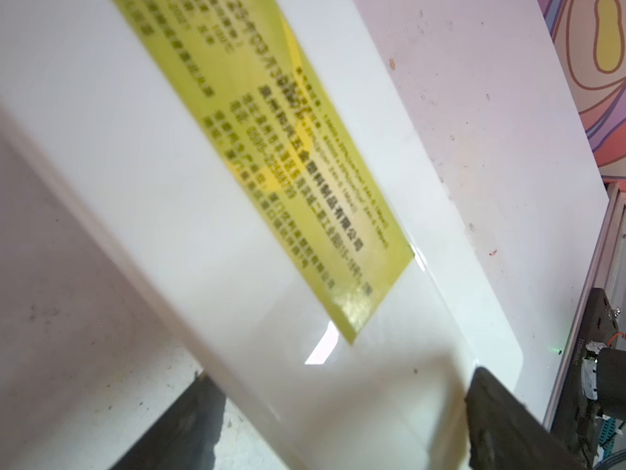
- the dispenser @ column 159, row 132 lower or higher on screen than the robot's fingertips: Higher
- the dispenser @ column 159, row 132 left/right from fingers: Left: 3 cm
